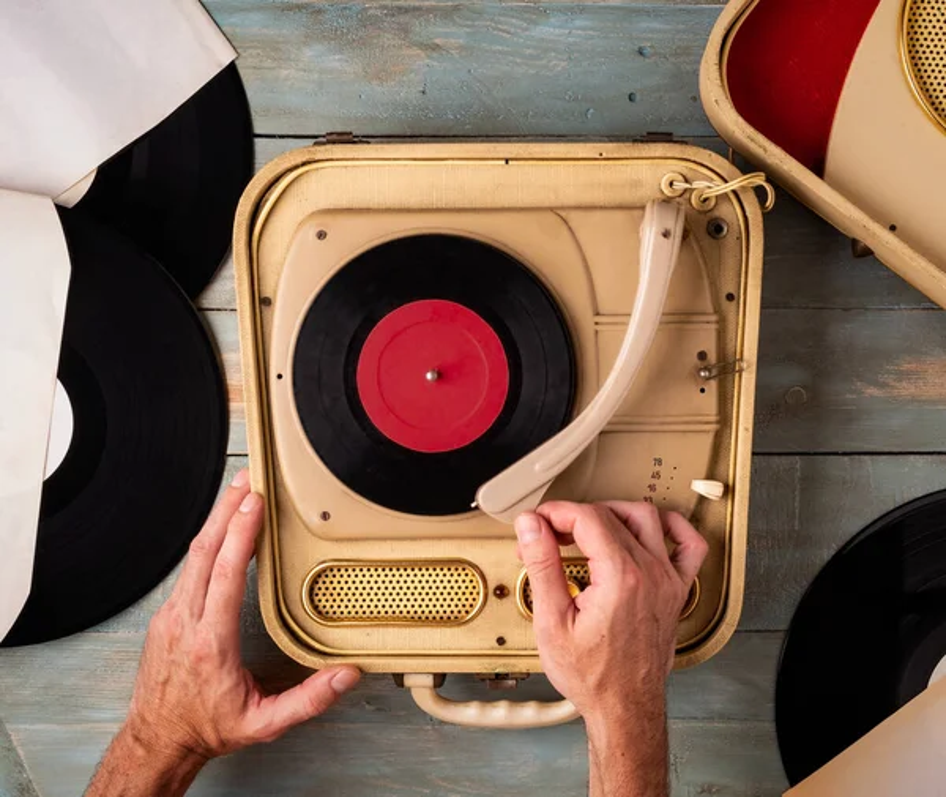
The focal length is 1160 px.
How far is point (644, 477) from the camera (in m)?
0.732
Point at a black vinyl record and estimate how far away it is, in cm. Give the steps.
Position in the image: (393, 292)
Edge pixels: (317, 450), (544, 289)
Span in the image = √((544 − 317)² + (450 − 289)²) = 278 px
Real span ≈ 17.1 cm
Distance = focal length × real span / span in the image = 1160 × 17.1 / 278 = 71.4 cm
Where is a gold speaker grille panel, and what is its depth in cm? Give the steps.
Position in the image: (394, 592)
Edge pixels: (303, 594), (484, 591)
Span in the image = √((484 − 303)² + (594 − 591)²) = 181 px
Real span ≈ 11.6 cm
Distance = focal length × real span / span in the image = 1160 × 11.6 / 181 = 74.3 cm
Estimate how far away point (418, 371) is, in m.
0.708
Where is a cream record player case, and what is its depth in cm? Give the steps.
Position in the image: (626, 455)
Edge pixels: (319, 663), (678, 147)
Span in the image = √((678 − 319)² + (663 − 147)²) = 629 px
Real span ≈ 39.3 cm
Distance = focal length × real span / span in the image = 1160 × 39.3 / 629 = 72.5 cm
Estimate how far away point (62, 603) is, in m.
0.823
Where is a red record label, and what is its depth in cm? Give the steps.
Position in the image: (432, 376)
Edge pixels: (413, 302), (451, 450)
Span in the image = √((451 − 413)² + (450 − 302)²) = 153 px
Real span ≈ 9.4 cm
Distance = focal length × real span / span in the image = 1160 × 9.4 / 153 = 71.3 cm
